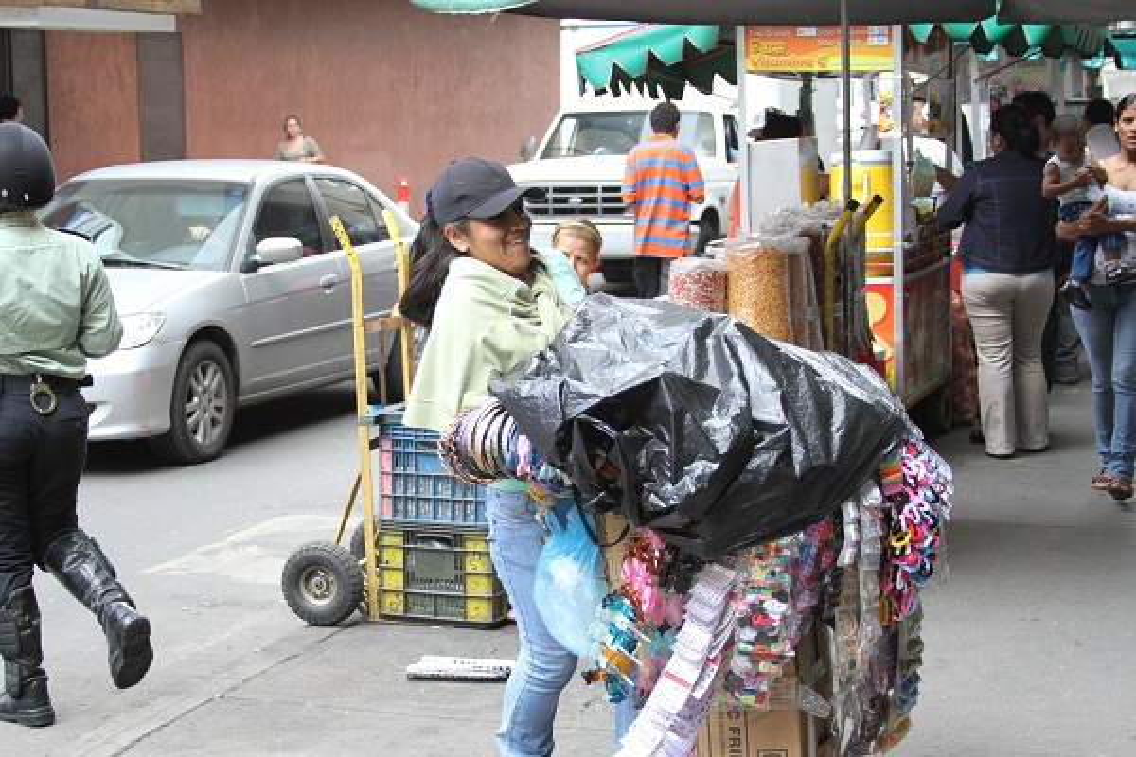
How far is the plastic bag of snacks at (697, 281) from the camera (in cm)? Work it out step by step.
Edge pixels: (667, 285), (727, 285)
True size ≈ 16.6 cm
Size in pixels = 727 - 667 = 60 px
Focal length ≈ 2690 px
Depth = focal length × true size / size in pixels = 2690 × 16.6 / 60 = 744.2 cm
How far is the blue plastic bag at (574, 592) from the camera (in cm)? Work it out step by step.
Edge pixels: (577, 508), (559, 644)
True size ≈ 32.3 cm
Size in pixels = √((577 - 559)² + (644 - 508)²) = 137 px
Depth = focal length × true size / size in pixels = 2690 × 32.3 / 137 = 634.2 cm
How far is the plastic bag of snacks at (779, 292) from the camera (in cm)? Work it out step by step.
Edge pixels: (777, 236), (777, 339)
True size ≈ 30.4 cm
Size in pixels = 339 - 236 = 103 px
Depth = focal length × true size / size in pixels = 2690 × 30.4 / 103 = 793.9 cm
